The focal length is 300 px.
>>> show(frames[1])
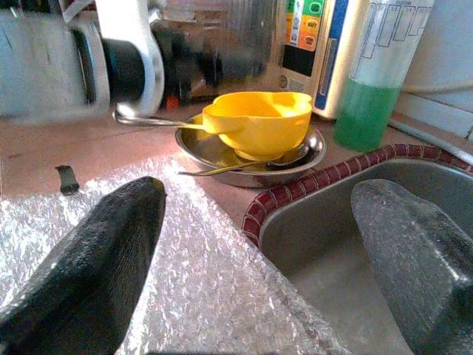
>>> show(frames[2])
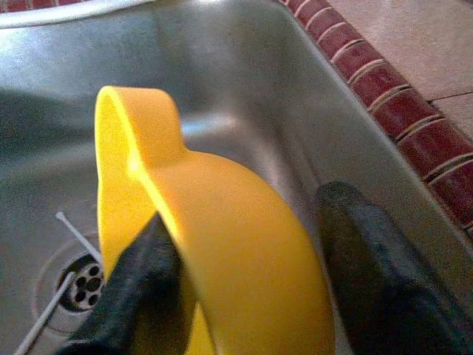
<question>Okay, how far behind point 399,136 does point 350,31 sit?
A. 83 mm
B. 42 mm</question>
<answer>B</answer>
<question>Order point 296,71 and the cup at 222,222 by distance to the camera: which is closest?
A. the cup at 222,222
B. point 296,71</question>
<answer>A</answer>
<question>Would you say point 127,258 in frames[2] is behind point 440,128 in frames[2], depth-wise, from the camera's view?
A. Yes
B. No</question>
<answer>B</answer>
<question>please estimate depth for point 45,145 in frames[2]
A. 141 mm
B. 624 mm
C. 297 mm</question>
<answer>C</answer>
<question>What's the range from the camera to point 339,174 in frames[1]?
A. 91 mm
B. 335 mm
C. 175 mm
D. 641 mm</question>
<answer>B</answer>
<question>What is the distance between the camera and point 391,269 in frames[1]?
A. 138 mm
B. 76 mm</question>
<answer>B</answer>
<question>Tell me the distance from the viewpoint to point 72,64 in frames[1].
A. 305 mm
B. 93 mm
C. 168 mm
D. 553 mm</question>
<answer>C</answer>
